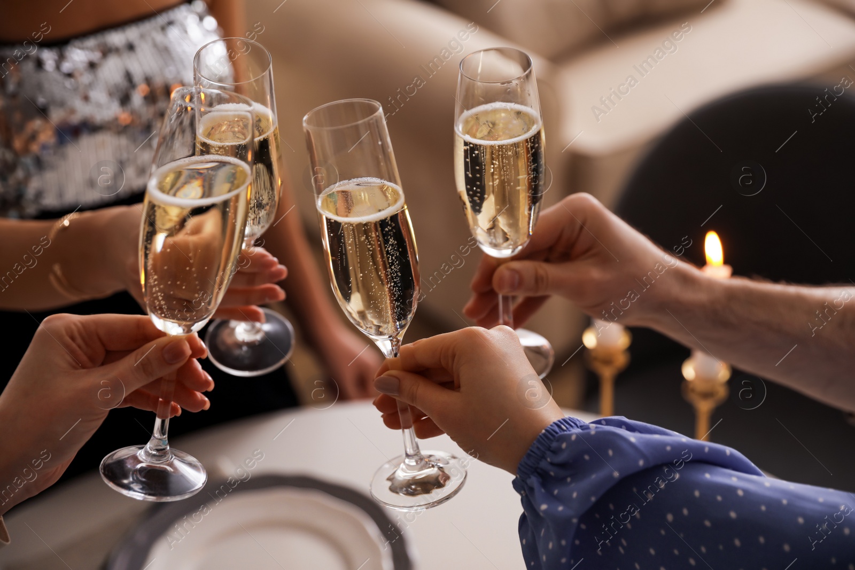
1. Which object has the greater depth, the gold candlestick holder near [606, 364] or the champagne glass near [186, 265]?
The gold candlestick holder.
2. Could you tell me how far apart the lit candle near [716, 273] and the gold bracelet near [58, 267] really are?
44.0 centimeters.
3. How far apart, point to point, are the champagne glass near [186, 265] and the spot at pixel [75, 431]?
12.0 centimeters.
4. Which sits further from the lens, the spot at pixel [75, 431] or the lit candle near [716, 273]?
The lit candle near [716, 273].
5. The gold candlestick holder near [606, 364] to the spot at pixel [328, 468], how far?
22.5 centimeters.
6. How far off is the gold bracelet from whoever took this picture?
81.1 centimeters.
7. Tell me the distance from the viewpoint to the spot at pixel [328, 468].
72.2 centimeters.
